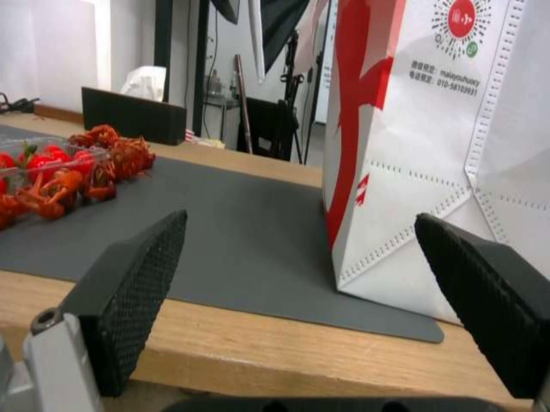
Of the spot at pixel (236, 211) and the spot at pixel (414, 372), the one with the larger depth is the spot at pixel (236, 211).
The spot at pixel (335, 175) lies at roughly 31cm from the camera.
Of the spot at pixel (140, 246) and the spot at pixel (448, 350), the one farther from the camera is the spot at pixel (448, 350).
